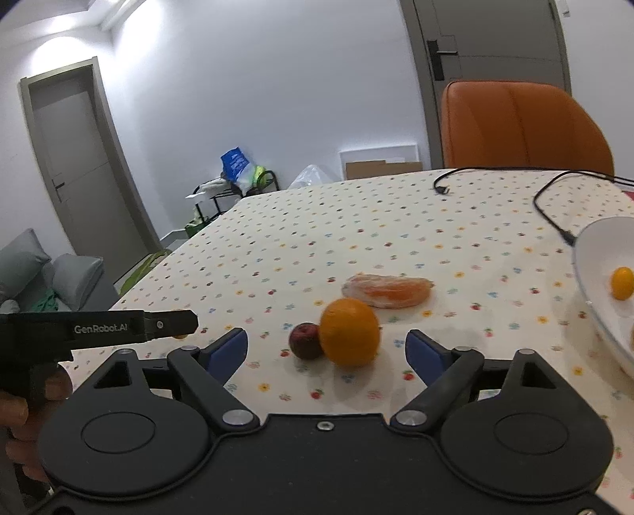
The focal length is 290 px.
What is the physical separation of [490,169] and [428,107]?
3.956 feet

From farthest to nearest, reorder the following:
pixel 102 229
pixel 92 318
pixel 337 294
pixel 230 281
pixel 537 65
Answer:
pixel 102 229
pixel 537 65
pixel 230 281
pixel 337 294
pixel 92 318

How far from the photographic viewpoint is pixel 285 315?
0.246 meters

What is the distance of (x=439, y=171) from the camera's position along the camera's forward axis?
17.97 inches

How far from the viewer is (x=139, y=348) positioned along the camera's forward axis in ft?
0.811

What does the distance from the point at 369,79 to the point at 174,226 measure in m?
2.181

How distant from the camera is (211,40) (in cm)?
148.4

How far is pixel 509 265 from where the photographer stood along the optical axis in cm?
22.6

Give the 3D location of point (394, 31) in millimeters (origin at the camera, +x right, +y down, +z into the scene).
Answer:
(365, -1234, 1197)

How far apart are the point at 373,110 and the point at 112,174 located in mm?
2298

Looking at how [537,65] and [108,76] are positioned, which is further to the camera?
[108,76]

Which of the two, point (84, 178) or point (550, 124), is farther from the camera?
point (84, 178)

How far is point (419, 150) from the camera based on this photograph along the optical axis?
153.5 cm

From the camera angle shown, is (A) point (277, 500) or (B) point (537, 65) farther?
(B) point (537, 65)

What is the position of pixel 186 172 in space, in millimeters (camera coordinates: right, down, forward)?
(-1159, -751, 2189)

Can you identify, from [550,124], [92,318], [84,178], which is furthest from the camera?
[84,178]

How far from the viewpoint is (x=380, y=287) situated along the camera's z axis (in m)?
0.218

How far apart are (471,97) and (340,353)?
0.581m

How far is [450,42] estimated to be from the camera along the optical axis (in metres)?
1.124

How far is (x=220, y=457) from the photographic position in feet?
0.144

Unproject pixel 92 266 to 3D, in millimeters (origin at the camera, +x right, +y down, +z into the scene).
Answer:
(-1216, 17, 1196)

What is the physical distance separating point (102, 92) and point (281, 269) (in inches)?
111.76

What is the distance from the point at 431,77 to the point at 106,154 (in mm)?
2655
